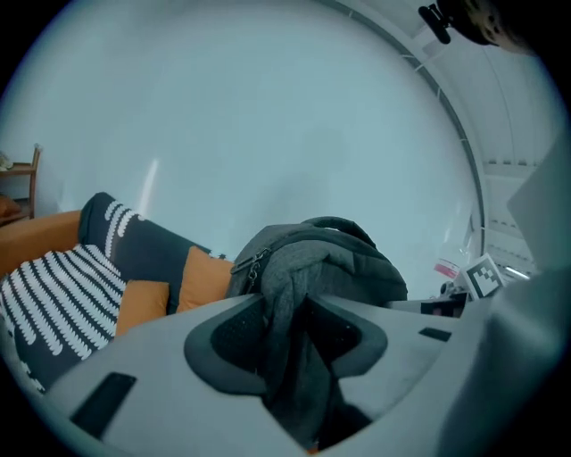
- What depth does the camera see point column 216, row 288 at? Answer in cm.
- 38.6cm.
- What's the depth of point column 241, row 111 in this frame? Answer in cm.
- 43.7cm.
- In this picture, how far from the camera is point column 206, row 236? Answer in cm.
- 52.6cm.
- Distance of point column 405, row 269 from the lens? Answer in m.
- 0.810m.
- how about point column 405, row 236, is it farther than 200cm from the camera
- No.
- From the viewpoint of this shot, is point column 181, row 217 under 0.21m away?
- No.
